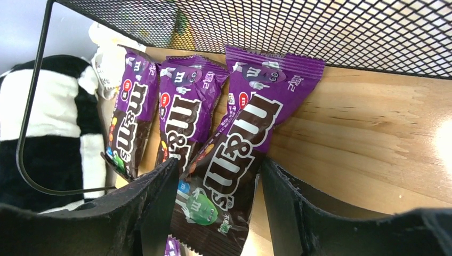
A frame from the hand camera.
Based on this wrist cam shot, is the purple candy bag @ (135,104) left of where the TCP is now? Return a boolean. True
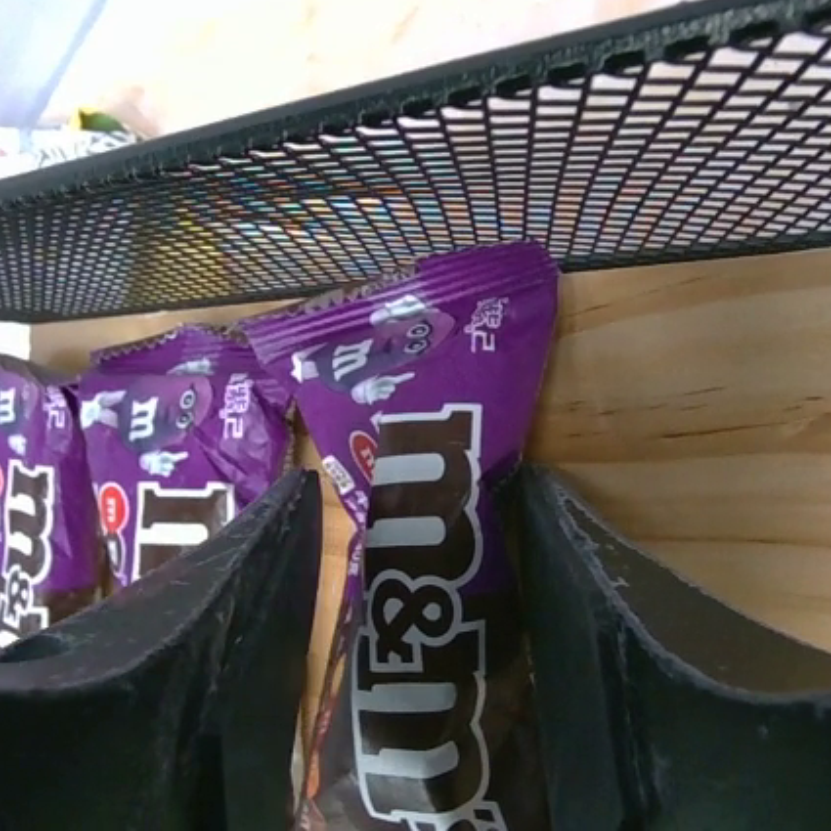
Based on this wrist cam shot, is the purple candy bag @ (184,429) left of where the TCP is now? Return a boolean. True
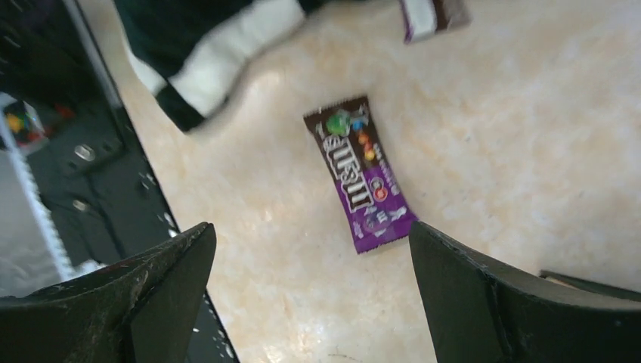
Based on this wrist cam shot, is the purple candy bag @ (341,128) left of where the TCP is now? Return a boolean. False
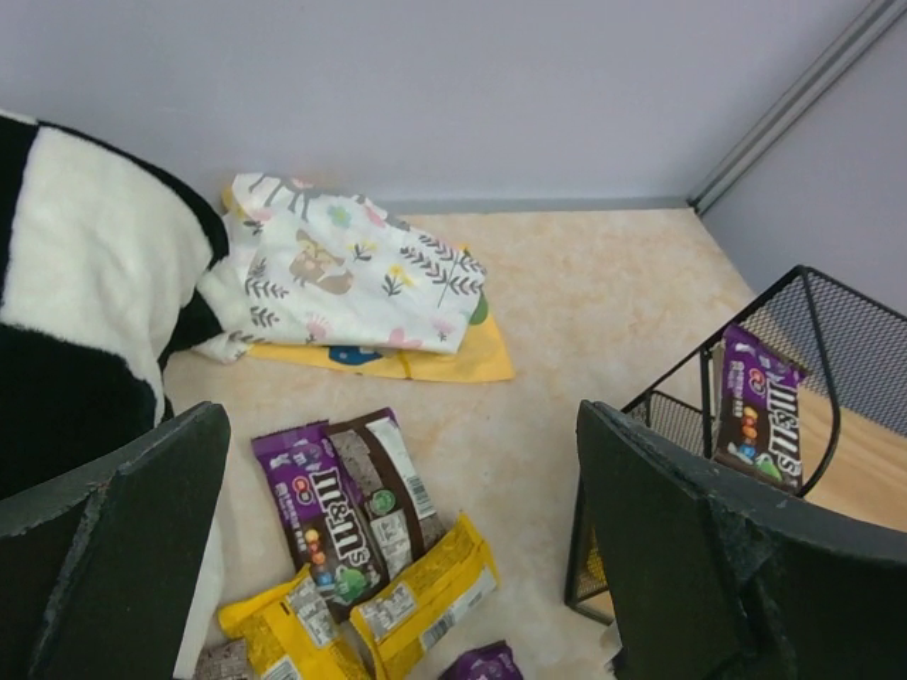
Based on this wrist cam shot, is the purple packet @ (318,499) left of where the TCP is now? Return a boolean. True
